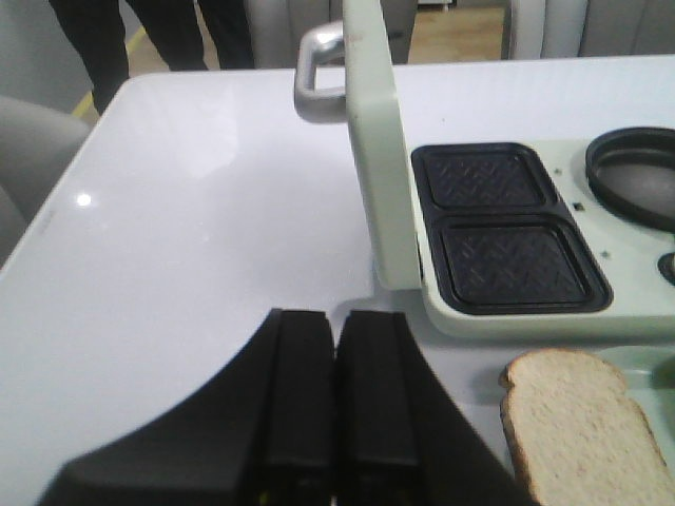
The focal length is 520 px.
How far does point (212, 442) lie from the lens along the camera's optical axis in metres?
0.070

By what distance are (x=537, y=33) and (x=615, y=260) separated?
0.953m

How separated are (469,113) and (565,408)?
19.30 inches

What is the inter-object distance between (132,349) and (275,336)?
1.345 feet

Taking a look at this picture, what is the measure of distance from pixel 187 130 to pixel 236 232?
25.2 centimetres

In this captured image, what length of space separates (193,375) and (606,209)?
40.9cm

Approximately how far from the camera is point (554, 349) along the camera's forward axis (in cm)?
40.6

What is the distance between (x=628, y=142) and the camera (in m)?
0.570

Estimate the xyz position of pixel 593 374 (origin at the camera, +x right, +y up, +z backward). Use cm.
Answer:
(19.4, -11.1, -39.7)

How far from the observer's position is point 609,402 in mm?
385

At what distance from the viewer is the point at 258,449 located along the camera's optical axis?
0.241ft

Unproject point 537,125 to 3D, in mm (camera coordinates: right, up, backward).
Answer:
(280, 146, -732)

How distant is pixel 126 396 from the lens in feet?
1.409

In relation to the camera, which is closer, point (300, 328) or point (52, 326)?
point (300, 328)

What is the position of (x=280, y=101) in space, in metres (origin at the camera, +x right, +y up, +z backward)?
(-0.092, 0.201, -0.813)

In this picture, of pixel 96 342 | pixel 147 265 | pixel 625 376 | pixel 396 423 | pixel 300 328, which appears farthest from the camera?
pixel 147 265

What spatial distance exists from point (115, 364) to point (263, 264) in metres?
0.166

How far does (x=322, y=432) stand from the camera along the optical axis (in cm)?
7.9

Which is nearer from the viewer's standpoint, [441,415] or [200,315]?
[441,415]

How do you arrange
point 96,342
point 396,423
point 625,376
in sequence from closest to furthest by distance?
point 396,423 < point 625,376 < point 96,342

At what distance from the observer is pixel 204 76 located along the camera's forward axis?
0.896m

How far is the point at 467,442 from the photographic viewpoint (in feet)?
0.249

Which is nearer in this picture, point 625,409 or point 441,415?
point 441,415
